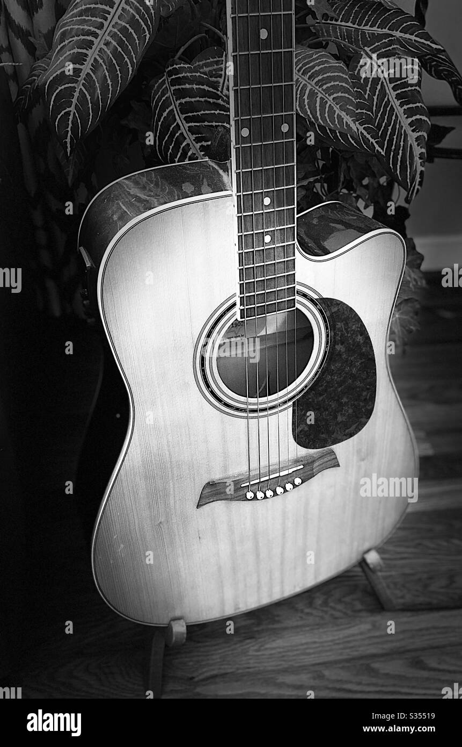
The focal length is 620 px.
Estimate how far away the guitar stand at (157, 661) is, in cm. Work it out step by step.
Opposite edges: (179, 618), (145, 696)
True size ≈ 12.6 cm
Size in pixels = sqrt((179 - 145)^2 + (696 - 618)^2) = 85 px
Depth = focal length * true size / size in pixels = 620 * 12.6 / 85 = 91.9 cm
